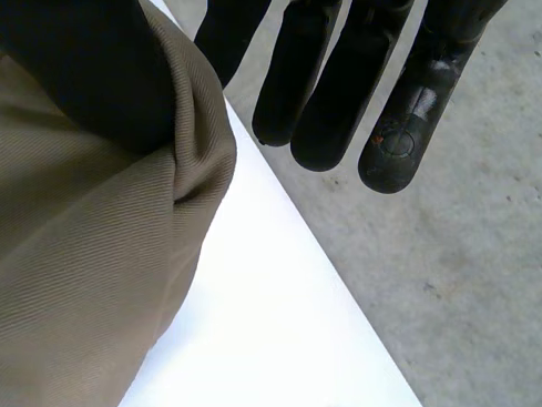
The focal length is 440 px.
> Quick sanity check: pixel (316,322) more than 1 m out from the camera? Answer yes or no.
no
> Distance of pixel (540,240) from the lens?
about 0.581 m
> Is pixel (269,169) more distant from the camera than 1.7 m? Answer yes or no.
no
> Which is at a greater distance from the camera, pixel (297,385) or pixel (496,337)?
pixel (496,337)
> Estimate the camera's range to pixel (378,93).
about 0.639 m
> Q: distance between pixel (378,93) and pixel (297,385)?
about 0.416 m
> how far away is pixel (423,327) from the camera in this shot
about 0.655 m
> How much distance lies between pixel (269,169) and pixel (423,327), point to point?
about 0.333 m
